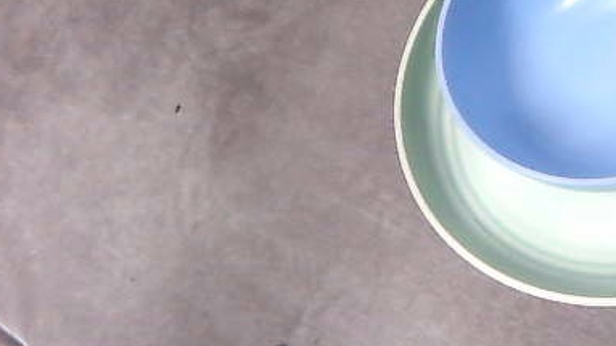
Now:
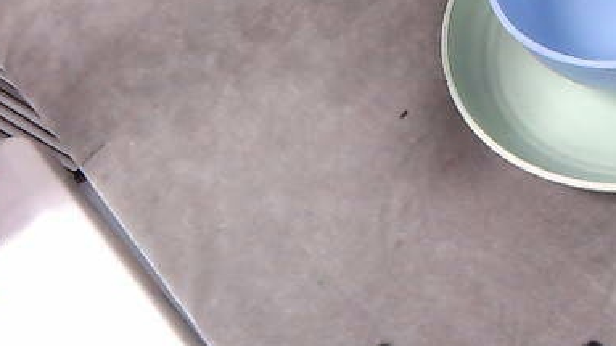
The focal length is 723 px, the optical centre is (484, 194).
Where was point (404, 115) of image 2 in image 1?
[178, 109]
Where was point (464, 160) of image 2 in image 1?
[237, 137]
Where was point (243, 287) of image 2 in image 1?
[64, 302]
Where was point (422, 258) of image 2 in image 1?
[219, 233]
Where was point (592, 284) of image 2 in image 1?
[365, 216]
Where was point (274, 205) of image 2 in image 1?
[76, 221]
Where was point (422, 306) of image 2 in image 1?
[227, 274]
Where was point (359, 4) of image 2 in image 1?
[117, 14]
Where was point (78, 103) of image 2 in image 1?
out of view
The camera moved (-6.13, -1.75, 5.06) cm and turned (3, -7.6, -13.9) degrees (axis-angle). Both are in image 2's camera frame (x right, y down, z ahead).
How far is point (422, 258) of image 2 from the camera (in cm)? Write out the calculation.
Match in image 1: (219, 233)
Lens distortion: small
With the camera's turn undone = (219, 233) rotated by (-3, 7.6, 13.9) degrees = (316, 217)
Shift in x = 316 - 422 = -106 px
Pixels from centre = 316 - 484 = -168 px
Depth = (focal length · move right - pixels from centre · move ahead) / shift = (723 · (-6.13) - (-168) · 5.06) / (-106) = (-4431.99 - (-850.08)) / (-106) = -3581.91 / (-106) = 33.8 cm
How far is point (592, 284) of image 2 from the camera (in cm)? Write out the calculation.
Match in image 1: (365, 216)
Lens distortion: small
With the camera's turn undone = (365, 216) rotated by (-3, 7.6, 13.9) degrees = (455, 236)
Shift in x = 455 - 592 = -137 px
Pixels from centre = 455 - 484 = -29 px
Depth = (focal length · move right - pixels from centre · move ahead) / shift = (723 · (-6.13) - (-29) · 5.06) / (-137) = (-4431.99 - (-146.74)) / (-137) = -4285.25 / (-137) = 31.3 cm
